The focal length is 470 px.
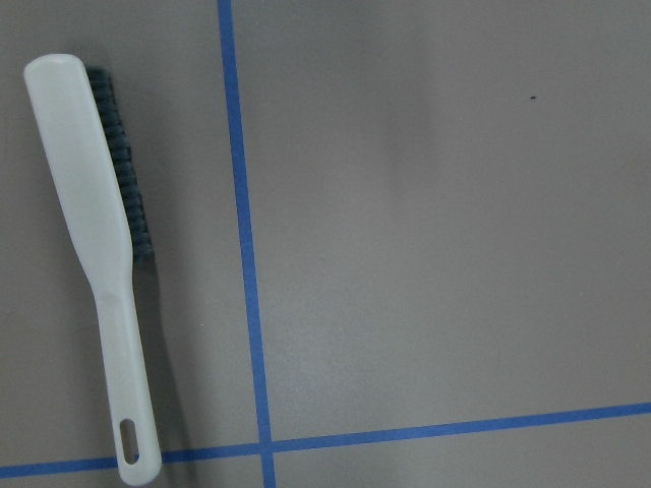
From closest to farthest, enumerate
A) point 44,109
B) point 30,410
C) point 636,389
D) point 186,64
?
point 44,109
point 186,64
point 30,410
point 636,389

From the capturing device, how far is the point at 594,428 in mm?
403

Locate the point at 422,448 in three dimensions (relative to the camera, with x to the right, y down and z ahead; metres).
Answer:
(0.081, 0.174, 0.397)

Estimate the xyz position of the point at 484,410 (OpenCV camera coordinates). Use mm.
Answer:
(133, 141, 395)

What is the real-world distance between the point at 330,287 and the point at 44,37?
28.1 cm

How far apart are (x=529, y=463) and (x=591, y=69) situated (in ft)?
1.077

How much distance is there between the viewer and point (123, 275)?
314 mm

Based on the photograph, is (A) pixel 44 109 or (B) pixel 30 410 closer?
(A) pixel 44 109

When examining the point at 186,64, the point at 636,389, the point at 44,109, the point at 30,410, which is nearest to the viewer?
the point at 44,109

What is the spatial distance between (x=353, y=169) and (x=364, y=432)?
8.56 inches

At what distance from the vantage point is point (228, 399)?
382 millimetres

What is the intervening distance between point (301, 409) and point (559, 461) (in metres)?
0.229

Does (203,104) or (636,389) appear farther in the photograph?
(636,389)

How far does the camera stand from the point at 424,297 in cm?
38.0

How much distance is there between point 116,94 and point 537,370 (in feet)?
1.311

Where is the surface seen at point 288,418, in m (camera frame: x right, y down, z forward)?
(-0.032, 0.145, 0.387)

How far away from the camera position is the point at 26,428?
37.5 cm

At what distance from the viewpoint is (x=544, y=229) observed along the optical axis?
379 mm

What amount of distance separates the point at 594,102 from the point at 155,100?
1.110ft

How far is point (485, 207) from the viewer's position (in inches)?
14.71

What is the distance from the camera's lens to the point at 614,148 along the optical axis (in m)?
0.374

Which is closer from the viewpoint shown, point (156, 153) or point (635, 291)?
point (156, 153)

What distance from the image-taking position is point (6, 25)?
13.30 inches
